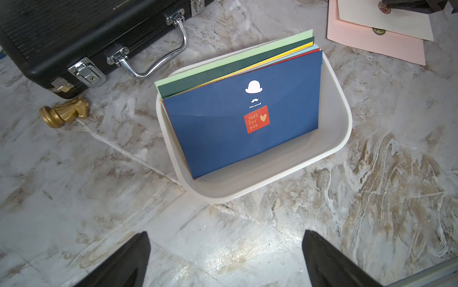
(1) Gripper's leading side when heading for the pink envelope at pixel (372,45), camera view: left or right?
Solution: Right
(2) Is the pink envelope at pixel (372,45) closer to the image's left edge than to its right edge?
Solution: No
(3) If a portrait-mode effect kept the foreground crisp and blurred the background, which of the dark green envelope at pixel (223,70) or the pink envelope at pixel (372,45) would end up sharper?
Solution: The dark green envelope
(4) Scanning the photo from top to bottom, which of the pink envelope at pixel (372,45) or the navy envelope at pixel (223,139) would you reach first?
Solution: The pink envelope
(5) Does the pink envelope at pixel (372,45) miss out on being the less distant of it and the dark green envelope at pixel (223,70) from the lens?
Solution: Yes
